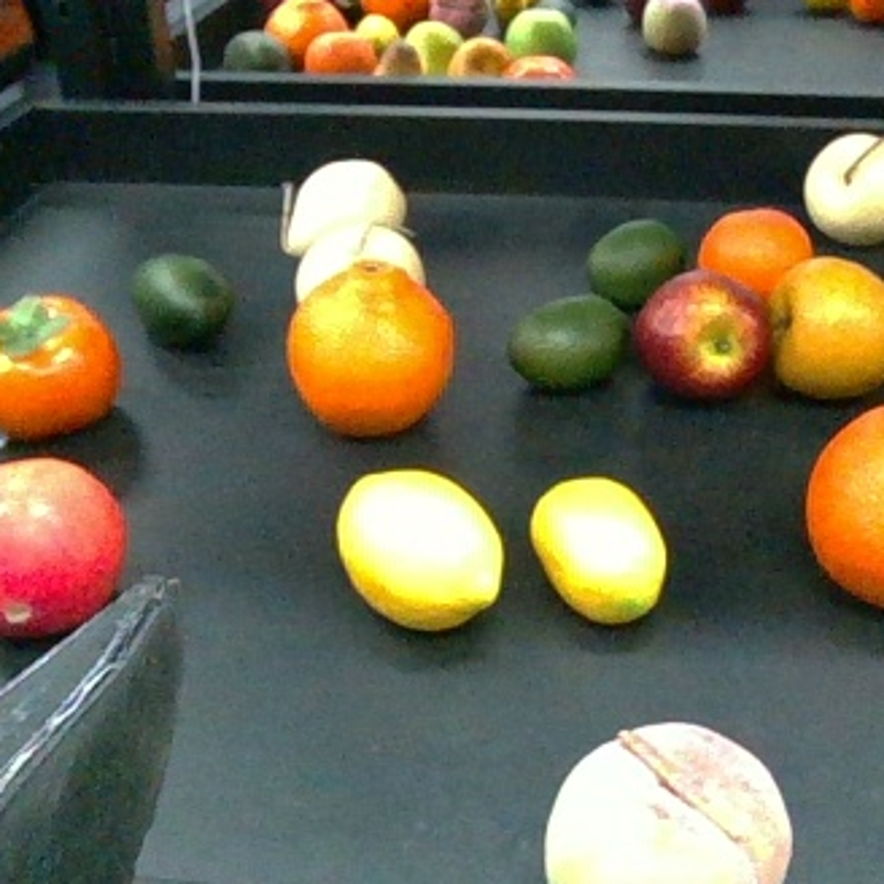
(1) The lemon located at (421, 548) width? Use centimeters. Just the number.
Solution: 7.7
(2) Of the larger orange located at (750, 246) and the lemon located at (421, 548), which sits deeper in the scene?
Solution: larger orange
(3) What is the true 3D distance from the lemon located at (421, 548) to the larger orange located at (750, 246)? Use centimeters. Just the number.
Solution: 36.7
